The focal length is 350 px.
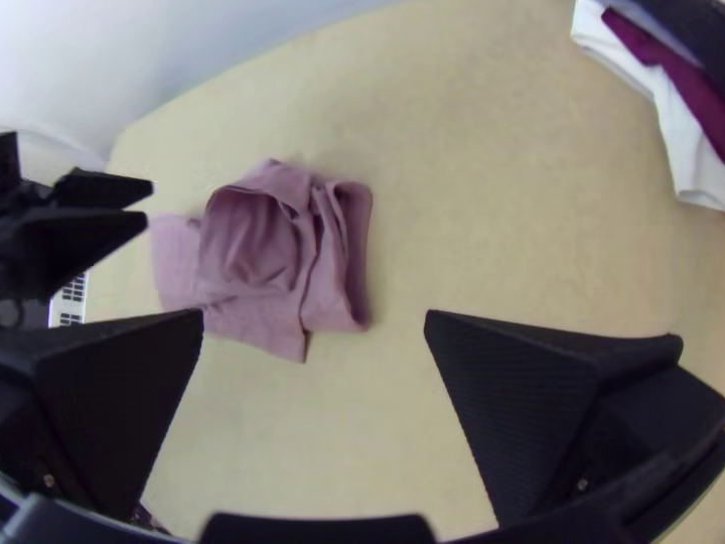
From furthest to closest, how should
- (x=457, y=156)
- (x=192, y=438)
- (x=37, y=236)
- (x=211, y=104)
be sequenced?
(x=211, y=104) > (x=192, y=438) > (x=457, y=156) > (x=37, y=236)

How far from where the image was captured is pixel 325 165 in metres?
0.321

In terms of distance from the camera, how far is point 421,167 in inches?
10.77

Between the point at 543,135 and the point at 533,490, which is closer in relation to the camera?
the point at 533,490

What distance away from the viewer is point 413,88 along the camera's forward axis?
11.11 inches

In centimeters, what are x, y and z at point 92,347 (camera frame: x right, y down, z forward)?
(-4.8, 1.6, 4.8)

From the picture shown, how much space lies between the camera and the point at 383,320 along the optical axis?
0.276 metres

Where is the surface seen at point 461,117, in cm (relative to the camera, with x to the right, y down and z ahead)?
(8.6, -12.5, 25.9)

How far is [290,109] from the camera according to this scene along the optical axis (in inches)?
13.91

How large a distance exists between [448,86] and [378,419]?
0.948 feet

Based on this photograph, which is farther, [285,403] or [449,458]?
[285,403]

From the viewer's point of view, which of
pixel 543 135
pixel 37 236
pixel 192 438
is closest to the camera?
pixel 37 236

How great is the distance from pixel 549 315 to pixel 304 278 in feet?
0.663

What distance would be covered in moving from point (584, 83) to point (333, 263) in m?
0.261

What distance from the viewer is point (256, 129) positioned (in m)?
0.377

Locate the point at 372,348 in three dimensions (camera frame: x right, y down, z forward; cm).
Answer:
(0.9, 6.2, 27.8)

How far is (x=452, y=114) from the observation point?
0.264 m

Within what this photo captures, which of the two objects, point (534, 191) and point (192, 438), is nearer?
point (534, 191)

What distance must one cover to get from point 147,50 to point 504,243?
65.6 centimetres

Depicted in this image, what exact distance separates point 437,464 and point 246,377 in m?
0.211

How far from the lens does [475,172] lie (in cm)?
25.2

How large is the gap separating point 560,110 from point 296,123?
0.874ft

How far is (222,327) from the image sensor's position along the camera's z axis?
359 mm
